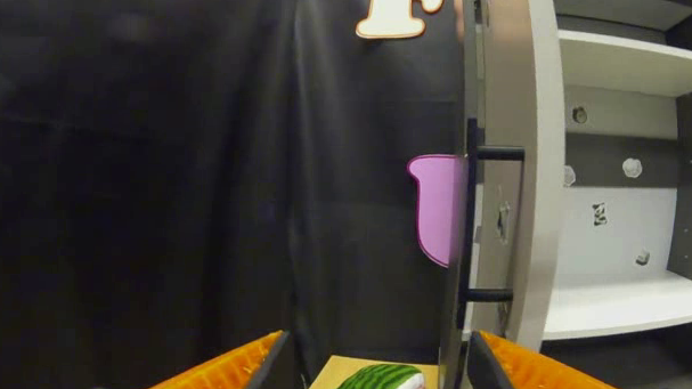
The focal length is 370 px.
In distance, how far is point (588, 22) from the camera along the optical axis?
0.562 metres

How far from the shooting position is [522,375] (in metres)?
0.102

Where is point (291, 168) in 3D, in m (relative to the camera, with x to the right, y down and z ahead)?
(-0.135, -0.072, 0.884)

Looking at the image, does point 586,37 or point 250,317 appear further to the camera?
point 250,317

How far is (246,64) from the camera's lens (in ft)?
2.211

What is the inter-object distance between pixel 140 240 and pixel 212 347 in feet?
0.989

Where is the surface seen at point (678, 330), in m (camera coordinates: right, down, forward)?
(0.695, 0.351, 0.480)

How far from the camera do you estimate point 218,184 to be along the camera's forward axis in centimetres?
63.9

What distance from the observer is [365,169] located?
84.0 cm

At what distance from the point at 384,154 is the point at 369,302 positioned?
41.8cm

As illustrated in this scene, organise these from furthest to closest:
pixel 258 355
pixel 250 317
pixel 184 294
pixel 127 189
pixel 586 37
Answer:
pixel 250 317 > pixel 184 294 > pixel 127 189 > pixel 586 37 > pixel 258 355

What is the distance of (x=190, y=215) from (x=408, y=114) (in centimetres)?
52.5

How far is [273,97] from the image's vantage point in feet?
2.605

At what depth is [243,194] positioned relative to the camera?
721 mm

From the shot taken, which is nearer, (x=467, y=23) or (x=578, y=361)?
(x=467, y=23)

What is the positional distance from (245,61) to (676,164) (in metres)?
0.945

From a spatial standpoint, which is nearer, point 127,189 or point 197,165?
point 127,189

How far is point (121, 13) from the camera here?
1.176 feet

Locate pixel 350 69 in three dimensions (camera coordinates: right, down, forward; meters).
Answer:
(0.006, -0.340, 0.826)

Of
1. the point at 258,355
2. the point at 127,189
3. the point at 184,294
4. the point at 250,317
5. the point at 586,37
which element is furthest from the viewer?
the point at 250,317

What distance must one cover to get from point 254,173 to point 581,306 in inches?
26.80

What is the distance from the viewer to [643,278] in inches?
21.06

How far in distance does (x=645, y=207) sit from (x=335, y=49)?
0.828 m
